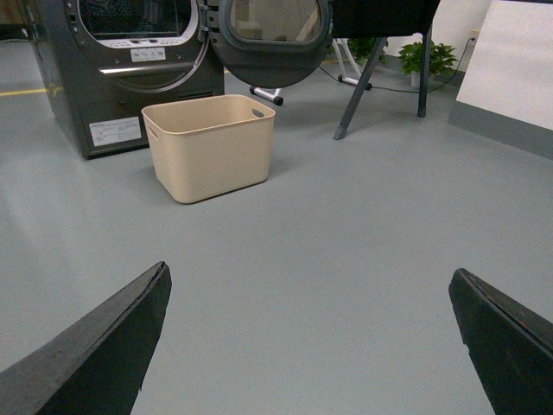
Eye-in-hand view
Range to the surface at (204, 144), in millimetres? No need to be exact. Number only.
1029
Find the depth of the surface at (186, 153). Report lengths in millimetres. No need to be exact. Number only.
1008
Roughly how far is the surface at (481, 344) from the surface at (508, 351) in the actual scene, in millimetres? No need to be exact. Number only.
7
Please tell me the depth of the surface at (508, 351) as seen from the camera. Report lengths in millimetres. No need to be exact. Number only.
78
Tell me the depth offset from the surface at (73, 375) to the surface at (481, 344). Report lengths in millimetres. No need to be exact. Number only.
25
